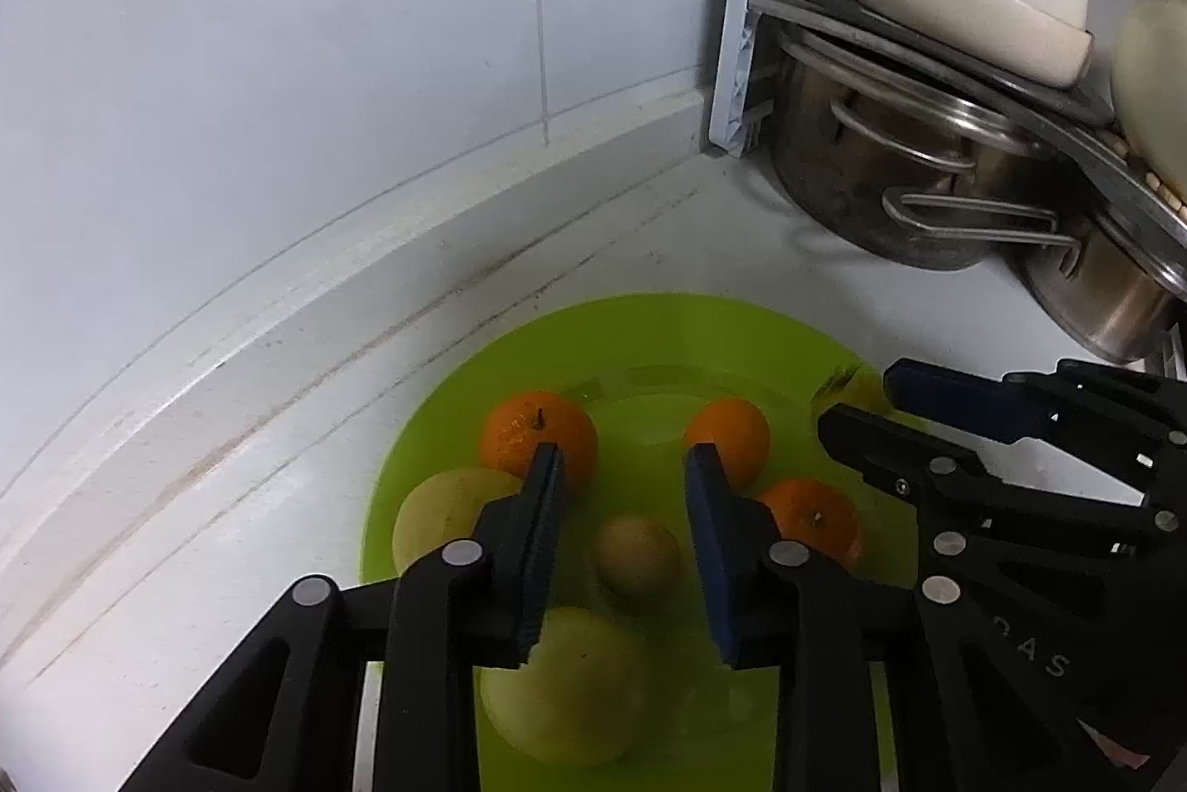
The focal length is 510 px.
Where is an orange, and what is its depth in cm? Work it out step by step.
Pixel: (735, 425)
Opposite edges: (700, 410), (763, 464)
Apparent size = √((763 − 700)² + (464 − 410)²) = 83 px
True size ≈ 3.0 cm
Depth = focal length × true size ÷ apparent size = 510 × 3.0 ÷ 83 = 18.4 cm
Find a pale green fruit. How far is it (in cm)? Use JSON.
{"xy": [578, 703], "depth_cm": 10.1}
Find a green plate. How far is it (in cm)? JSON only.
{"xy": [642, 361], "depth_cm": 21.6}
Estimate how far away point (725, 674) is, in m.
0.140
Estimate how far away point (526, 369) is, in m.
0.205
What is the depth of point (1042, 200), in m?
0.237
